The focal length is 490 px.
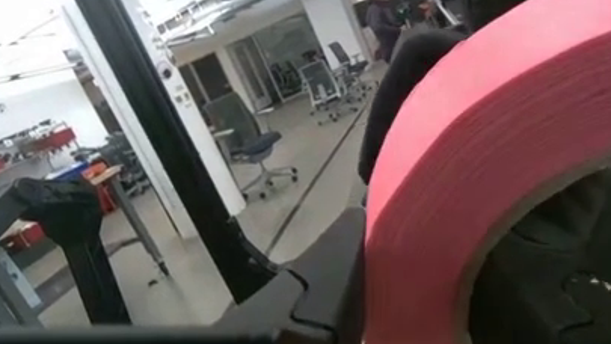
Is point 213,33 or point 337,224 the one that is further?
point 213,33

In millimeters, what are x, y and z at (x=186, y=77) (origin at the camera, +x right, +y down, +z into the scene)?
(-1154, -934, 4960)

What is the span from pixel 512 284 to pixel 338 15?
5.353 meters

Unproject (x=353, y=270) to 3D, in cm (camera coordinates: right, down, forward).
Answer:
(0.8, 1.5, 7.6)

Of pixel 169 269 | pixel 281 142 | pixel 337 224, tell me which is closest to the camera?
pixel 337 224

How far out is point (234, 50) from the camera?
5152 mm

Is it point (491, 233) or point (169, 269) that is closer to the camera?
point (491, 233)

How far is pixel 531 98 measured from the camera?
0.063 metres

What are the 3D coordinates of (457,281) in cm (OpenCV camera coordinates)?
(2.6, 1.9, 8.2)

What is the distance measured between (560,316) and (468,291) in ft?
0.089

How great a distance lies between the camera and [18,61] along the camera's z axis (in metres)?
4.495

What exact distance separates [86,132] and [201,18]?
1525 mm

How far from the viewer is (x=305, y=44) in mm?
5262

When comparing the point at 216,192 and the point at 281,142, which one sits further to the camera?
the point at 281,142

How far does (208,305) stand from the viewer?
3345 mm

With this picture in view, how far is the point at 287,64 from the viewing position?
528.6cm

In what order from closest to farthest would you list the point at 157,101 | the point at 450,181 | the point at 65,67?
1. the point at 450,181
2. the point at 157,101
3. the point at 65,67

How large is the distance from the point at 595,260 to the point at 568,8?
0.079 metres

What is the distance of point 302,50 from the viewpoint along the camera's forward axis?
526.6 cm

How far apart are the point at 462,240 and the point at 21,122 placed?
504.2 cm

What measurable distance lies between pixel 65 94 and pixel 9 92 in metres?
0.415

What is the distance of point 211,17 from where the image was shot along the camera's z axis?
16.487 feet

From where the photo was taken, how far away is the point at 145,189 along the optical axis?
4926mm
